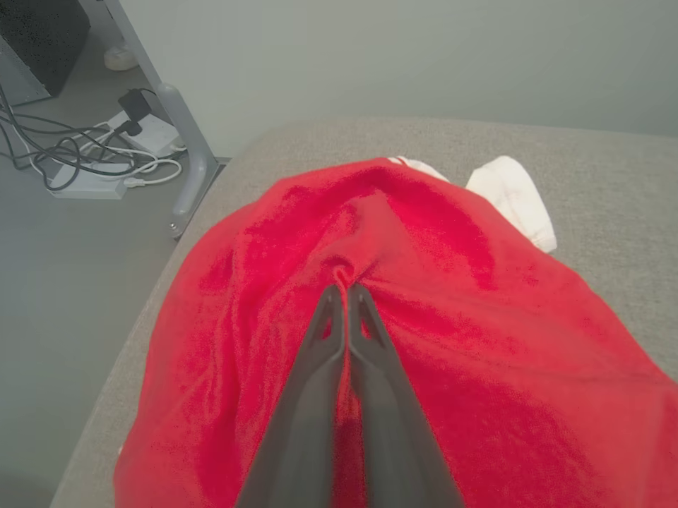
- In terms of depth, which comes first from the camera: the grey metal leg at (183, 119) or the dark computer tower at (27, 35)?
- Looks like the grey metal leg.
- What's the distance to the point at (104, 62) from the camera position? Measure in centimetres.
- It's about 119.9 cm away.
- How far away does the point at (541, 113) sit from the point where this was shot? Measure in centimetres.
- It's 48.4 cm away.
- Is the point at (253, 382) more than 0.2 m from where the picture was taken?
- no
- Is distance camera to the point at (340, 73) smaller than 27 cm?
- no
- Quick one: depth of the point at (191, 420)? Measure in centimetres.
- About 13.6 cm.
